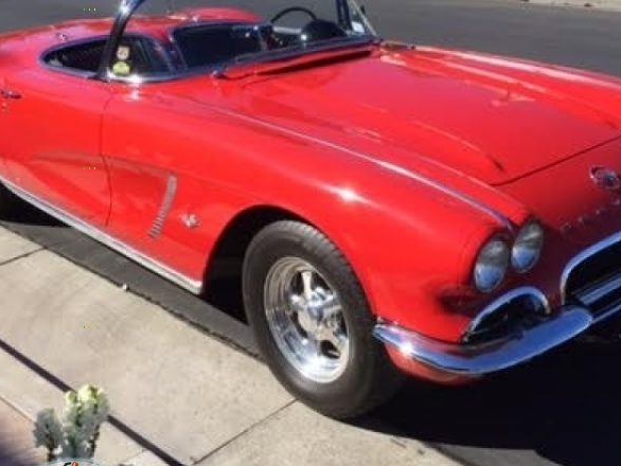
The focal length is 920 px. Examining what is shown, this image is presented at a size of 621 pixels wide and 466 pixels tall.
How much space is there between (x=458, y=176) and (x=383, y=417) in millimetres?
945

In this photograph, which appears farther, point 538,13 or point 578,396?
point 538,13

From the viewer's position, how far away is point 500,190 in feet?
9.27

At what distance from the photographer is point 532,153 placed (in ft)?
10.0

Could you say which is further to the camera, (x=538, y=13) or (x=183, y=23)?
(x=538, y=13)

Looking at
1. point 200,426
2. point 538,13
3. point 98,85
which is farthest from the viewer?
point 538,13

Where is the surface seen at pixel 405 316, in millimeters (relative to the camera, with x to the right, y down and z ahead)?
(282, 246, 2721)

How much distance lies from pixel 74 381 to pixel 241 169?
1.14 meters

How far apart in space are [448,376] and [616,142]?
116 cm

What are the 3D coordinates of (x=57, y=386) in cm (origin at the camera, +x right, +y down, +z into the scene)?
(-93, 56, 350)

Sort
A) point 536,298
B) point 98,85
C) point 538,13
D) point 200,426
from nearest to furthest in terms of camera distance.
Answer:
point 536,298
point 200,426
point 98,85
point 538,13

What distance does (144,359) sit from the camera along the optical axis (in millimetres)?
3730

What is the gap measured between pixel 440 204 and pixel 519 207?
0.24 metres

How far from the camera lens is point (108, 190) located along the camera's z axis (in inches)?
152

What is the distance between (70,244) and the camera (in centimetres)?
490

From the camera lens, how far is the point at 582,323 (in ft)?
8.99

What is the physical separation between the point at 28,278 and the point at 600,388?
2703 mm

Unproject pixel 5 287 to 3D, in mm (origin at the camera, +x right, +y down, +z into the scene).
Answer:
(-1420, 251, 4430)

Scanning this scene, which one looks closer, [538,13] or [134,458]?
[134,458]

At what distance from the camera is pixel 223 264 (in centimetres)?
344

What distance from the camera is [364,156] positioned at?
9.66 feet

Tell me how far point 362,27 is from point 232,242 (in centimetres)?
157

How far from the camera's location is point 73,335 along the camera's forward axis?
3.97m
